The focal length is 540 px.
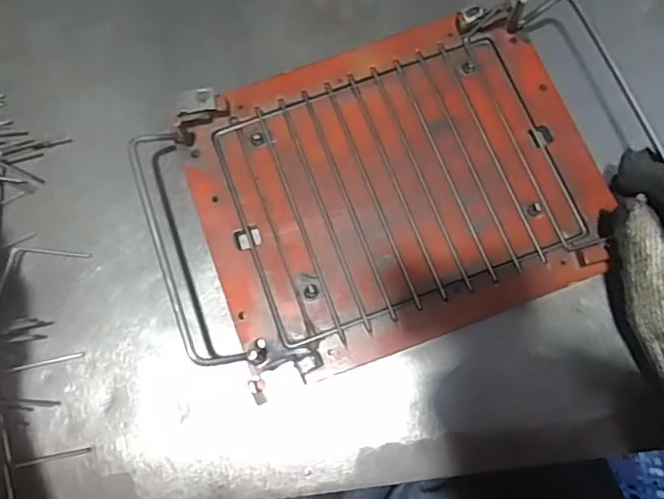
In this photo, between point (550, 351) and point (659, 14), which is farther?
point (659, 14)

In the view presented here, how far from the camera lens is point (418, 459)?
38.8 cm

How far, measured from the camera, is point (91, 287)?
42.3 cm

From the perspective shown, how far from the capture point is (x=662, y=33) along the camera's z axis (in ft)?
1.511

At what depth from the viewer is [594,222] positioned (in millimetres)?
405

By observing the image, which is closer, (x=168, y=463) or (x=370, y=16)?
(x=168, y=463)

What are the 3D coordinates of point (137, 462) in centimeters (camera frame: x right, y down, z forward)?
(-14.0, 15.3, 39.1)

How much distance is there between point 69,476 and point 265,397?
6.14 inches

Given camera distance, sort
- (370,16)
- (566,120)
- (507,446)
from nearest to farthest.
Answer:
1. (507,446)
2. (566,120)
3. (370,16)

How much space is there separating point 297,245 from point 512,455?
0.219m

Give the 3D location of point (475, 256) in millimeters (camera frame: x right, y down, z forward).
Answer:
(108, 5, 403)

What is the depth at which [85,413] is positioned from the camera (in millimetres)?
400

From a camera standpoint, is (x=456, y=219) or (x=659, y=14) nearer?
(x=456, y=219)

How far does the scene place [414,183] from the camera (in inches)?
16.59

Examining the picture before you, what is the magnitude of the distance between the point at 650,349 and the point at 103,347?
389 millimetres

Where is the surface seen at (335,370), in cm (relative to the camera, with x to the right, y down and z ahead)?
(0.3, 8.7, 38.8)

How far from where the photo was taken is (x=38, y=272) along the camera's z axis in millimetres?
426

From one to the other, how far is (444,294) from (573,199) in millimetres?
128

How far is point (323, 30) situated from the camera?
47.6 cm

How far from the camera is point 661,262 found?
0.346m

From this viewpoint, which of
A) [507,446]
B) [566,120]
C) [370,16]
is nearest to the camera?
[507,446]

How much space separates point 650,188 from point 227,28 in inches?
14.33

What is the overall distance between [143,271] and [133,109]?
0.140 m
